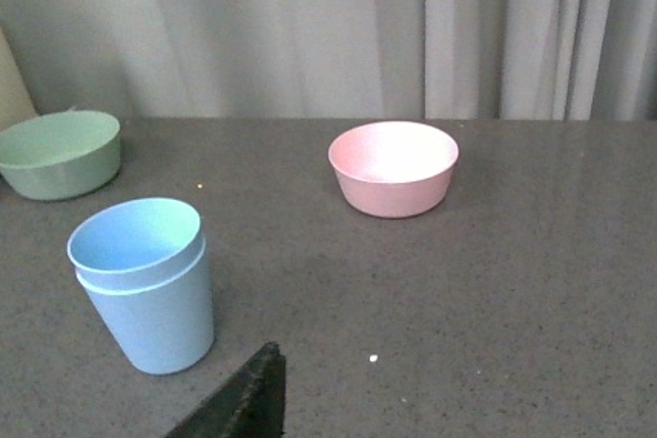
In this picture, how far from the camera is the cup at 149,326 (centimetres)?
37.6 cm
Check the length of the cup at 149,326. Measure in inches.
4.6 in
